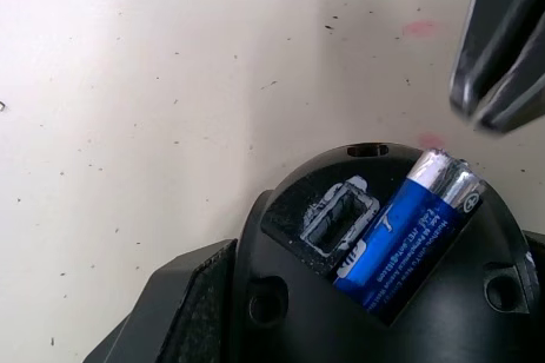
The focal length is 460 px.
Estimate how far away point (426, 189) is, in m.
0.083
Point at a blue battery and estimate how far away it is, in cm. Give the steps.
Position in the image: (409, 241)
Edges: (360, 302), (463, 161)
Apparent size = √((463 − 360)² + (302 − 161)²) = 175 px
Physical size ≈ 3.1 cm
Depth = focal length × physical size ÷ apparent size = 460 × 3.1 ÷ 175 = 8.1 cm
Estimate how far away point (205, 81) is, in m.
0.125
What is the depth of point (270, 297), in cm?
8.2
